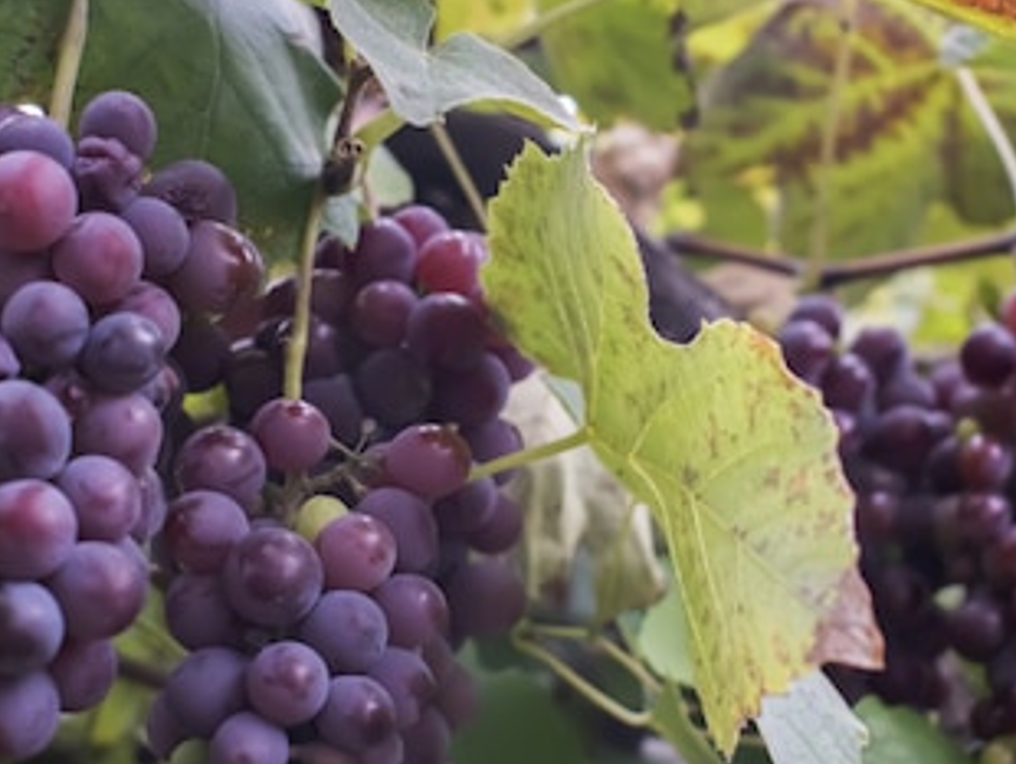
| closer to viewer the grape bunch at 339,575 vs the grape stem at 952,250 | the grape bunch |
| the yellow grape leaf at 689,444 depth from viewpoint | 58.5 cm |
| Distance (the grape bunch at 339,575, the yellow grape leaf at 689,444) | 7.9 cm |
